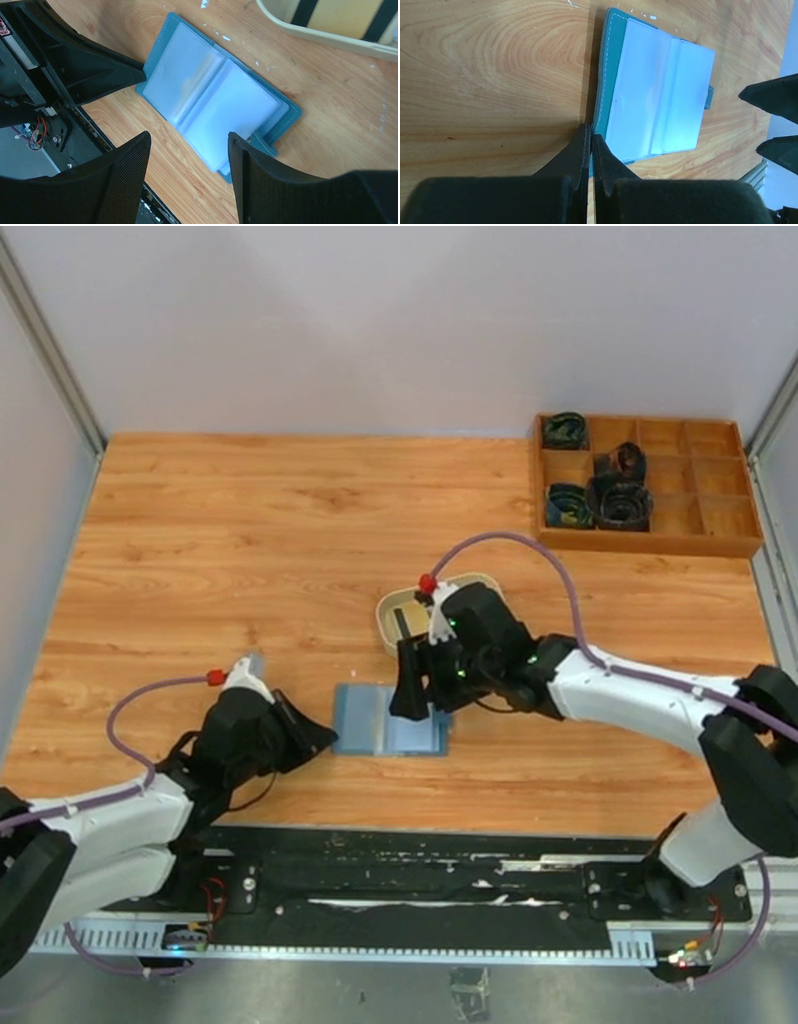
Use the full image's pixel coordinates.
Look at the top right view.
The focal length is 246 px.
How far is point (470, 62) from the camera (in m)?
0.10
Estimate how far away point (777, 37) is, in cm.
52.0
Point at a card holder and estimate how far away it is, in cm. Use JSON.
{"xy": [655, 99], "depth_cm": 18.4}
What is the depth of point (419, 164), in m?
0.09
